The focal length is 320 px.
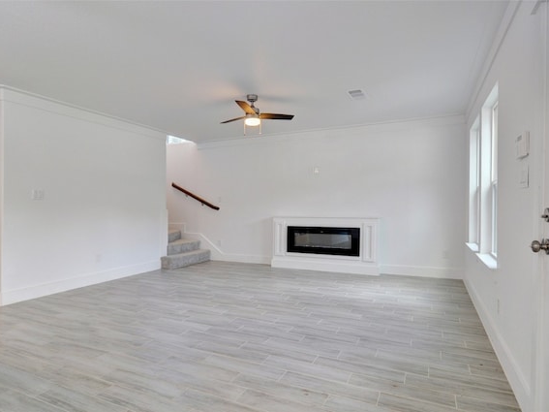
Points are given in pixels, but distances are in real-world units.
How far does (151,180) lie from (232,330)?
3.80 meters

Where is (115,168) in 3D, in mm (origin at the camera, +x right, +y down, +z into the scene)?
(-2584, -615, 5254)

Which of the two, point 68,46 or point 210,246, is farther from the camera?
point 210,246

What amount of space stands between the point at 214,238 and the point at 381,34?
533cm

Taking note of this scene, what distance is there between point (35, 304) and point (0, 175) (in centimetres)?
160

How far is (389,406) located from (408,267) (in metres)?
3.91

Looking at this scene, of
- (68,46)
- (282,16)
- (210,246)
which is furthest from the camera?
(210,246)

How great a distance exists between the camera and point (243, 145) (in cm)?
678

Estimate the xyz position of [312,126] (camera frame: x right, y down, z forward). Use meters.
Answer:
(0.68, -1.44, 5.83)

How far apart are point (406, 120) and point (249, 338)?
14.3ft

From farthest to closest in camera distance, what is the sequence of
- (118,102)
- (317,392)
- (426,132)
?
(426,132) > (118,102) > (317,392)

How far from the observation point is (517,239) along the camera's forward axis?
202 centimetres

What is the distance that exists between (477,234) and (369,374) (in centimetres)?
270

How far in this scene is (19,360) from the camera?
2462 millimetres

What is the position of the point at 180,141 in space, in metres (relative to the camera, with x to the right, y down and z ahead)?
(-2.29, -1.58, 7.87)

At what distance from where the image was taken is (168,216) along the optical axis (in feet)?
24.8

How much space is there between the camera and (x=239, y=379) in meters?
2.18

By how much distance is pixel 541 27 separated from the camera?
1619mm

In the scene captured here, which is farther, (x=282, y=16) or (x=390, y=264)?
(x=390, y=264)

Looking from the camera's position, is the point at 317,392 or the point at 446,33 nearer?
the point at 317,392

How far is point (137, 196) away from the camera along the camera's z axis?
566 centimetres

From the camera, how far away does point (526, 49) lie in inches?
75.6

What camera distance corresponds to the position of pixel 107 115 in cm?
502
